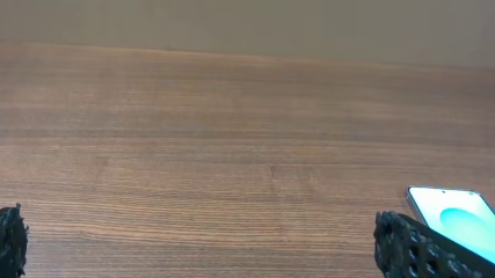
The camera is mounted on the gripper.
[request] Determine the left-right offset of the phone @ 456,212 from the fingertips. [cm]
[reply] right by 22.3
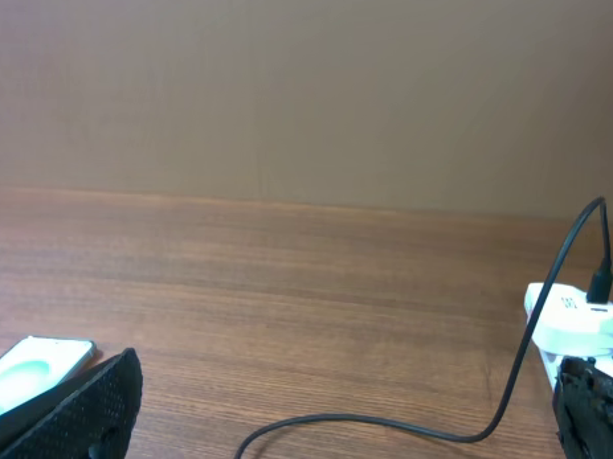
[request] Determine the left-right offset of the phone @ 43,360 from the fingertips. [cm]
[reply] left by 24.8
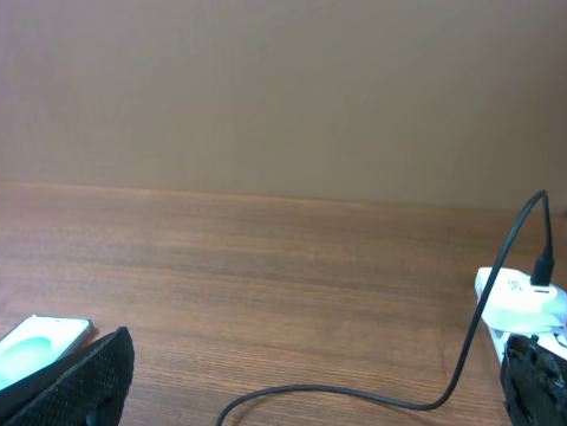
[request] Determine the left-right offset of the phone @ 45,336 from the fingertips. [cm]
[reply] left by 24.8
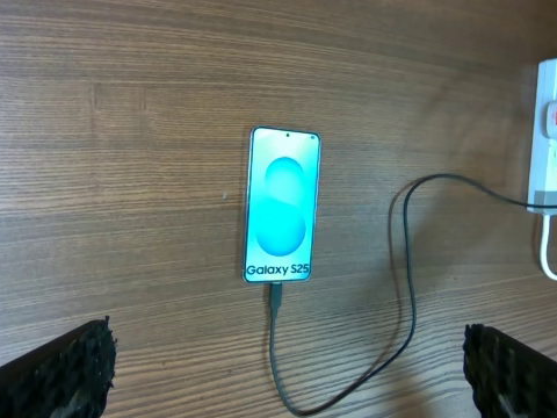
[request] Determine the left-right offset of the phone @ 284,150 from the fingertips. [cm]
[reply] left by 1.1
